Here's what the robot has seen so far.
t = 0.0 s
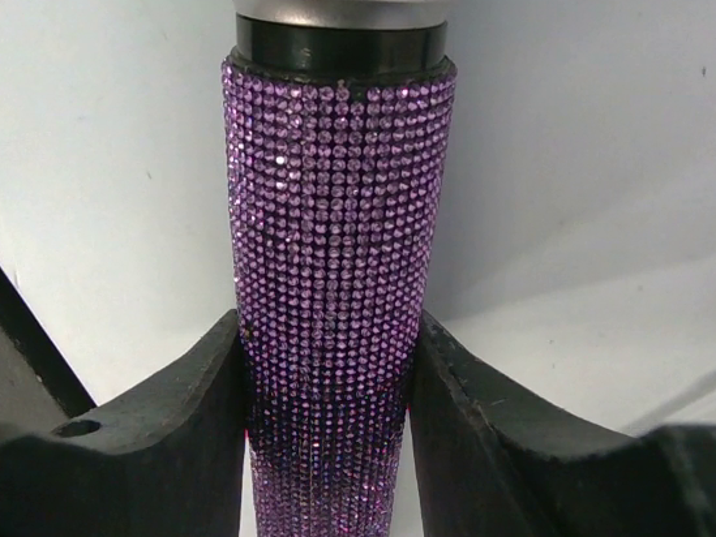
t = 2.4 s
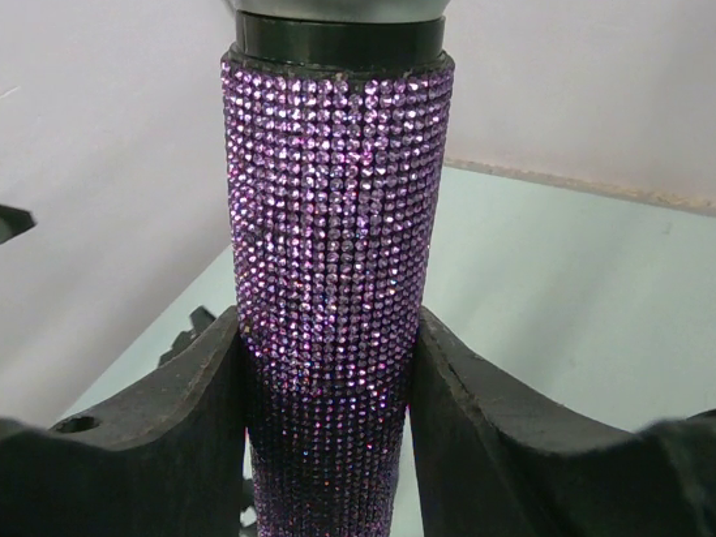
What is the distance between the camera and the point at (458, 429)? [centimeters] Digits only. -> 8.0
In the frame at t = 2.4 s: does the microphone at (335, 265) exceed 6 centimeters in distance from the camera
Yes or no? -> yes
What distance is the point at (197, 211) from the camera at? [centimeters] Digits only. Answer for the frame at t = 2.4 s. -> 85.5
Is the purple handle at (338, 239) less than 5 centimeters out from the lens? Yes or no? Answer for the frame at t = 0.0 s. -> no
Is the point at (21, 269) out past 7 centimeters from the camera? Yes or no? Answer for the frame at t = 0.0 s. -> yes
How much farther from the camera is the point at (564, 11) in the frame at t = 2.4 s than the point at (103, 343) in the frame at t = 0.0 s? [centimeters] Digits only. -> 35.0
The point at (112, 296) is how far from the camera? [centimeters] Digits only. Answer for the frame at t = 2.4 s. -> 79.8
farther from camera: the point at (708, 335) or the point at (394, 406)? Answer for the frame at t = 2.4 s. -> point at (708, 335)
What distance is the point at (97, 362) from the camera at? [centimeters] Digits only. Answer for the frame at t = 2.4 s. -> 81.1
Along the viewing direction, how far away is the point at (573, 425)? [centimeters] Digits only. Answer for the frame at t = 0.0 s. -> 7.5
